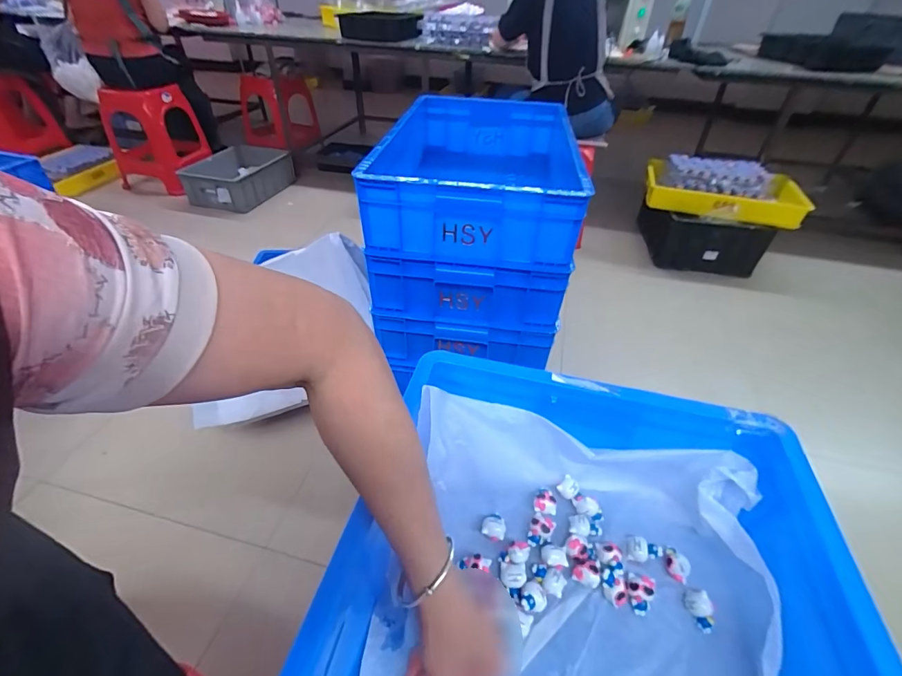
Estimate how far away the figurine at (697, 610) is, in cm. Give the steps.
Edges: (687, 587), (711, 632)
Real size ≈ 5.0 cm
Size in the image = √((711 - 687)² + (632 - 587)²) = 51 px
Focal length ≈ 410 px
Depth = focal length × real size / size in the image = 410 × 5.0 / 51 = 40.2 cm
